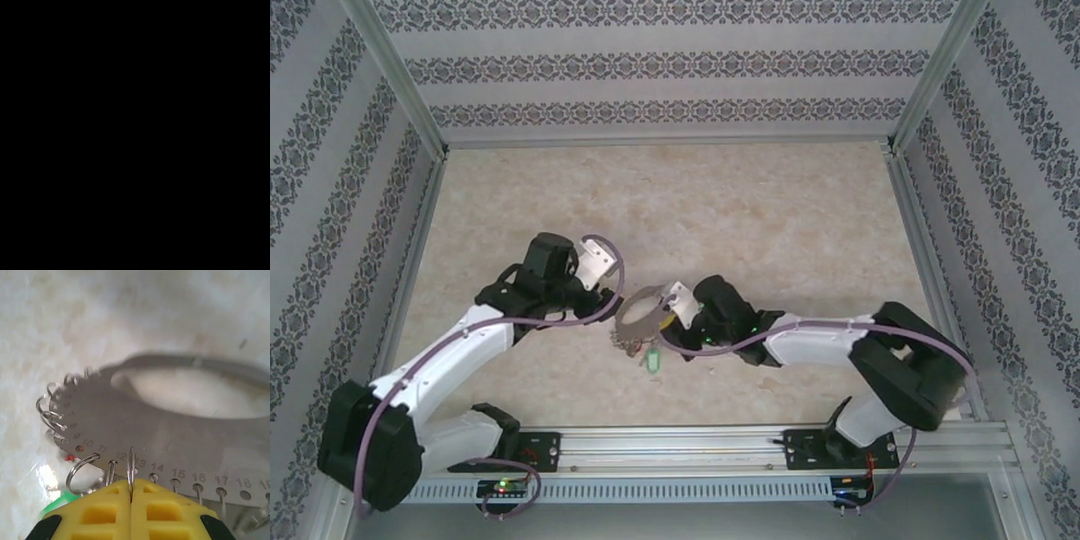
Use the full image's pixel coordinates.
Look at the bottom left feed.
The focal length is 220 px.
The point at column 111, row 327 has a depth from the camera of 20.9 centimeters.
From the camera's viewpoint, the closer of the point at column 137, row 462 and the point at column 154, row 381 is the point at column 137, row 462.
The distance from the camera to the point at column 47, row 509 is 14.5 centimeters.
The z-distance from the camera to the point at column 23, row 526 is 14.7 centimeters.
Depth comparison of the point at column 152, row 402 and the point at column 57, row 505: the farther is the point at column 152, row 402.
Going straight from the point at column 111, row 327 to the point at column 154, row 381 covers 7.4 centimeters.
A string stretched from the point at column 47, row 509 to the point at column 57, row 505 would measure 0.8 centimeters.
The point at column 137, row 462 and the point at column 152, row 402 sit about 7.4 centimeters from each other.
